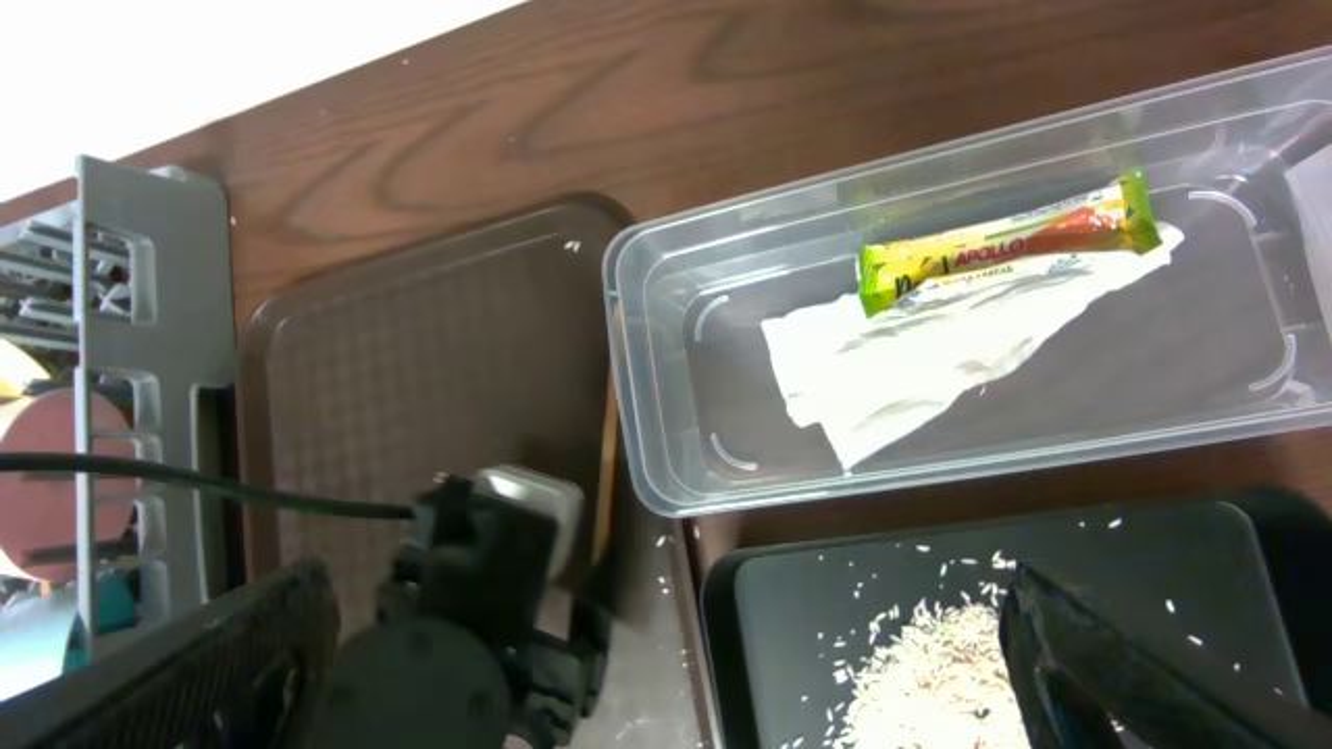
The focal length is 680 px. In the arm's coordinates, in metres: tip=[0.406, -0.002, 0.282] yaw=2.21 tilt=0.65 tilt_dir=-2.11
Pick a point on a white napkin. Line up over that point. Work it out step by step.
White napkin: at (877, 373)
Where the gripper would land: (810, 518)
Error right in the picture ≈ 0.038 m
Error up in the picture ≈ 0.074 m
Picture right, in the arm's axes = (cos(yaw), sin(yaw)) = (cos(2.21), sin(2.21)) = (-0.597, 0.803)
Picture up, in the arm's axes = (-sin(yaw), cos(yaw)) = (-0.803, -0.597)
Move = error right × picture right + error up × picture up = 0.038 × (-0.597, 0.803) + 0.074 × (-0.803, -0.597) = (-0.082, -0.014) m
Target = tip + move = (0.406, -0.002) + (-0.082, -0.014) = (0.324, -0.016) m
Distance to move = √((-0.082)² + (-0.014)²) = 0.083 m
Lined up to begin with (within 0.02 m)? 0.083 ≥ 0.02, so no
